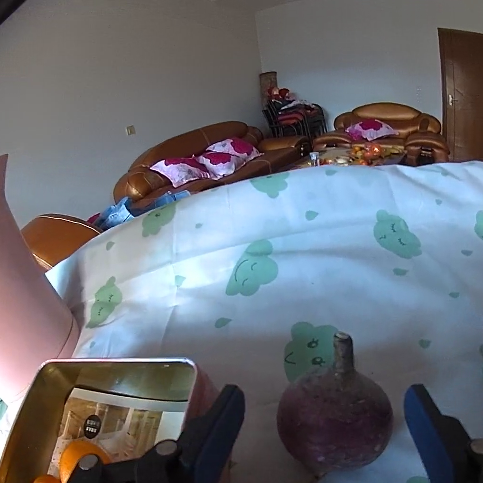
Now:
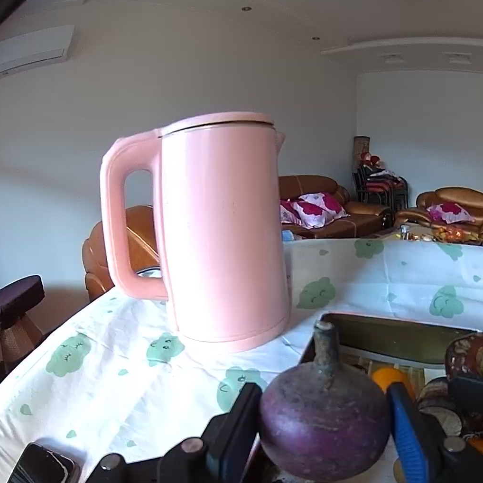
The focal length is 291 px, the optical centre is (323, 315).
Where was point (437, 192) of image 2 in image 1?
[354, 111]
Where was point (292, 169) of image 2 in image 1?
[195, 123]
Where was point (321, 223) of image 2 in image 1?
[231, 170]
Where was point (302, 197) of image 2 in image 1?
[209, 148]
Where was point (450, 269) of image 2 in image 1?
[268, 211]
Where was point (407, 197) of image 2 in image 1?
[325, 122]
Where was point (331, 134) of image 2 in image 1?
[233, 77]
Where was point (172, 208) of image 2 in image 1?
out of view
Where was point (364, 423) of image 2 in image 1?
on the gripper
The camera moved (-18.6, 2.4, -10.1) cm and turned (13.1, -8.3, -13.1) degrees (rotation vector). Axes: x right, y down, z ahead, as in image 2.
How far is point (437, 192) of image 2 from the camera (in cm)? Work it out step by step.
In image 1: (354, 111)
Lens distortion: too large to triangulate
Depth ~ 349.8 cm
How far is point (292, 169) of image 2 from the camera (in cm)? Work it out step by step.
In image 1: (195, 123)
Lens distortion: too large to triangulate
Depth ~ 319.3 cm
